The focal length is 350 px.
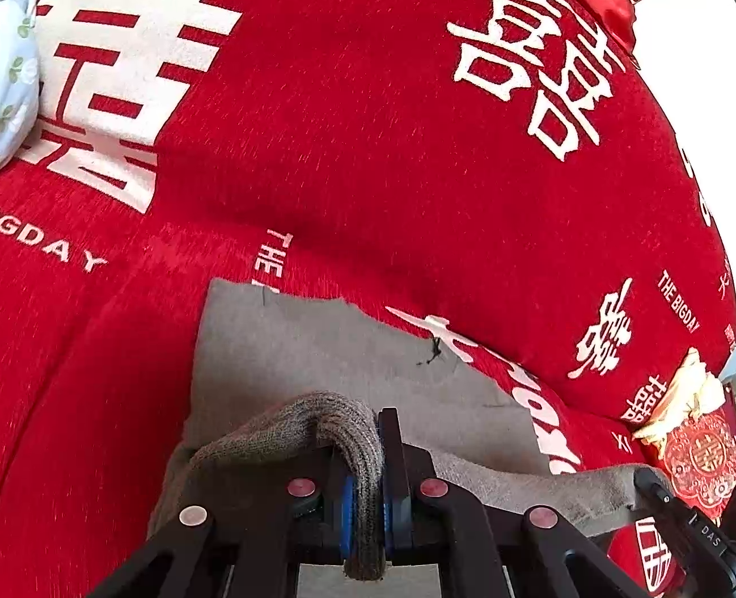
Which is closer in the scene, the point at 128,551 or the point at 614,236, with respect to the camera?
the point at 128,551

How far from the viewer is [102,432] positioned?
17.5 centimetres

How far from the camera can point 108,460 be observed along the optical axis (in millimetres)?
163

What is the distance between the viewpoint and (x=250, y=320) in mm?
300

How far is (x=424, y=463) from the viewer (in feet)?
0.30

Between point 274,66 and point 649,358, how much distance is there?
2.901ft

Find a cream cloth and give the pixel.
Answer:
[684,395]

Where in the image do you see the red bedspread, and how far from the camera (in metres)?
[366,139], 0.345 metres

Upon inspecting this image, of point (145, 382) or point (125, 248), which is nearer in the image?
point (145, 382)

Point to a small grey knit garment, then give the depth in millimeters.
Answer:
(309, 350), 319 millimeters

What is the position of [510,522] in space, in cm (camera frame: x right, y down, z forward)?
(3.3, 5.1, 6.4)

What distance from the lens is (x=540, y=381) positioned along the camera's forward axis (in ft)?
1.95

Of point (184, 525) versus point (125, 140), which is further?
point (125, 140)

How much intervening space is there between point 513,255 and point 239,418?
36.8 centimetres

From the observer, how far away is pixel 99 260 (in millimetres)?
272

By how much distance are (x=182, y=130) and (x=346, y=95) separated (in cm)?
18.1

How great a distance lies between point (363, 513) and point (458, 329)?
454 mm

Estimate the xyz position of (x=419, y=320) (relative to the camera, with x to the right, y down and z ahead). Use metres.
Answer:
(0.072, 0.030, 0.490)

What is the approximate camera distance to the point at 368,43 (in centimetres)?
31.4

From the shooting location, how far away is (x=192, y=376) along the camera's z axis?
8.85 inches
